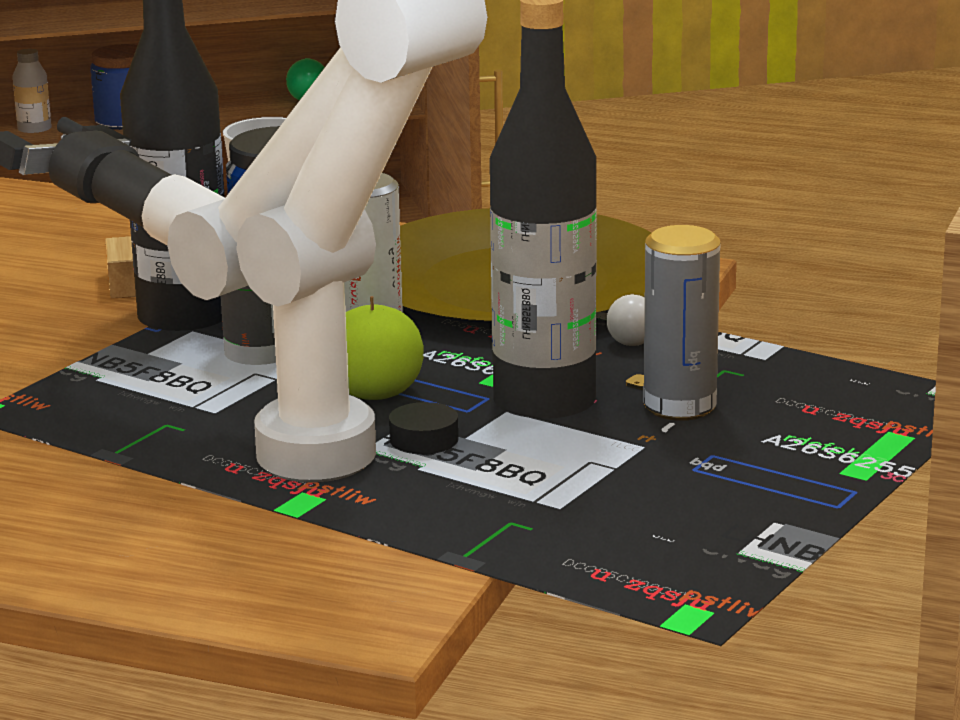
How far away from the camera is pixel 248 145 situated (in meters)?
1.864

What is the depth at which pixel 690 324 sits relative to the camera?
66.56 inches

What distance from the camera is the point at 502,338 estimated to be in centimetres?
172.4

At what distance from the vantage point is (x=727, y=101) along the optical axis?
185.60 inches

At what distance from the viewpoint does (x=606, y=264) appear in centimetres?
200.3

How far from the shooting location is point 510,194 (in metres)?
1.673

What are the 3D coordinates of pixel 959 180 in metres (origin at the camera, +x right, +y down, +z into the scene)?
(0.855, -0.320, 4.251)

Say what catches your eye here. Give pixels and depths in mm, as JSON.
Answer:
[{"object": "cap", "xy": [423, 428], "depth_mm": 1675}, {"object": "can", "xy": [681, 322], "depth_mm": 1690}]

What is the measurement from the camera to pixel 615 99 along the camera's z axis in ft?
15.549

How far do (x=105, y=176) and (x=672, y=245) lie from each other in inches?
16.23

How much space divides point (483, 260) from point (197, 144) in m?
0.294

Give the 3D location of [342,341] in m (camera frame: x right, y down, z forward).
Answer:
(-0.094, -0.013, 1.631)

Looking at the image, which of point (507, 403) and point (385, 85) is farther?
point (507, 403)

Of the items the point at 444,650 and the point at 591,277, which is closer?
the point at 444,650

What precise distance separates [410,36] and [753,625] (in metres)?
1.496

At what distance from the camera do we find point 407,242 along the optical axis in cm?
203.5

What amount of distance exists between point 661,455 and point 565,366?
102 millimetres

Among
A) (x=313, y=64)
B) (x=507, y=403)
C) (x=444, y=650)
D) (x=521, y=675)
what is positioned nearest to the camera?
(x=444, y=650)
